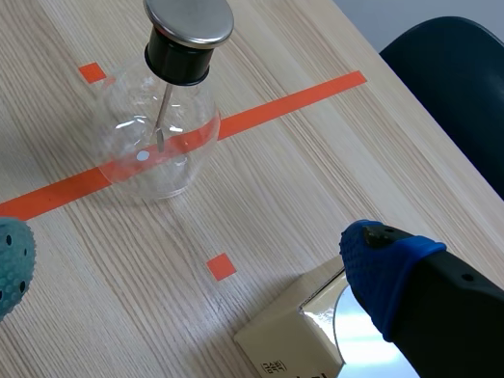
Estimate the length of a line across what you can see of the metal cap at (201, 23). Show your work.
Physical size ≈ 4.5 cm
Opposite edges: (152, 23), (233, 23)
Size in the image = 233 - 152 = 81 px
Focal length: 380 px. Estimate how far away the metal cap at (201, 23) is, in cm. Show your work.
Depth = focal length * physical size / size in the image = 380 * 4.5 / 81 = 21.1 cm
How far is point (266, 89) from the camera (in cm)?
41.3
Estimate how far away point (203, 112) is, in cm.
25.9
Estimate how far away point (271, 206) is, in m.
0.349
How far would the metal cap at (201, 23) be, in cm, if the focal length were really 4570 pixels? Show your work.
Depth = focal length * physical size / size in the image = 4570 * 4.5 / 81 = 253.9 cm
